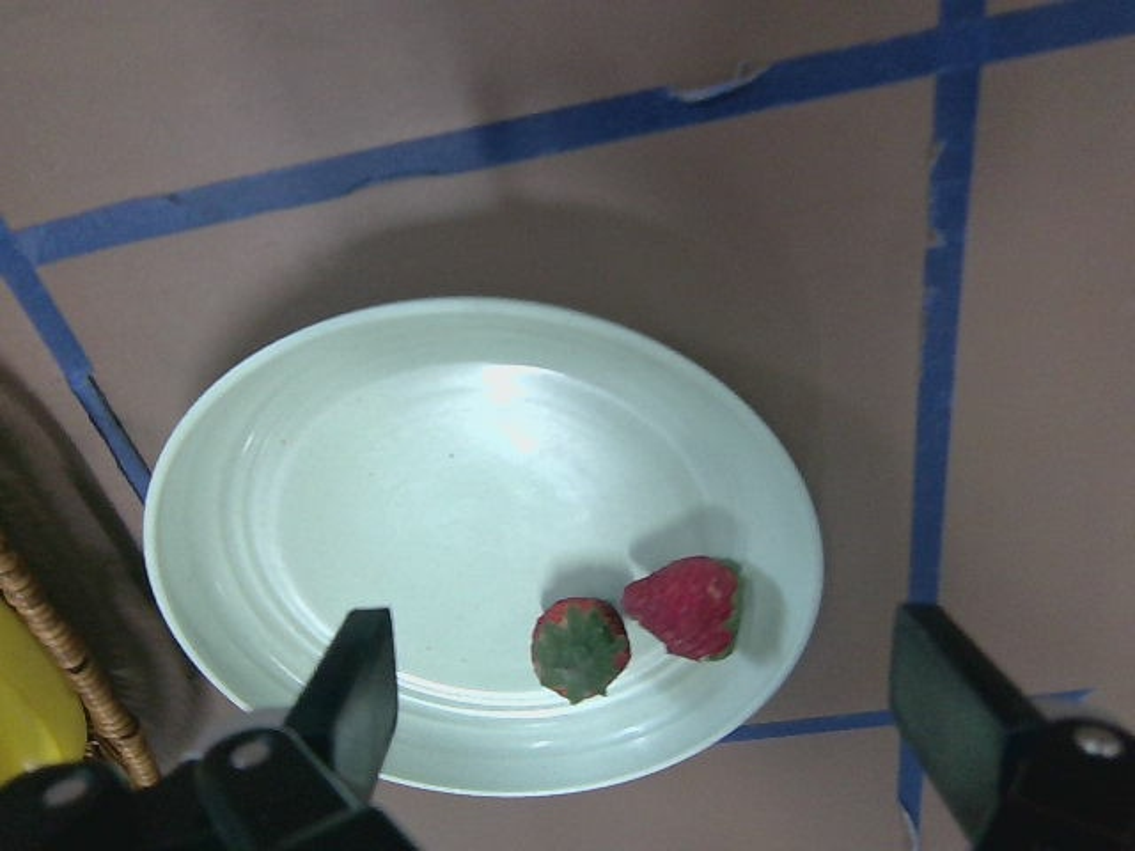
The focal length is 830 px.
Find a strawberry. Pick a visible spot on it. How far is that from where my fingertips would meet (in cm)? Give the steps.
Where the fingertips would meet: at (640, 623), depth ≈ 15.9 cm
Strawberry: at (687, 603), depth ≈ 25.2 cm
Forward = object depth − fingertip depth = 25.2 − 15.9 = 9.3 cm
Right of the fingertips ≈ 2.1 cm
Down from the fingertips ≈ 1.7 cm
Distance = √(forward² + right² + down²) = √(9.3² + 2.1² + 1.7²) = 9.7 cm
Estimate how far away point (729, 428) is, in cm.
21.8
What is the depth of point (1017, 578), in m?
0.273
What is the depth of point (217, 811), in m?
0.089
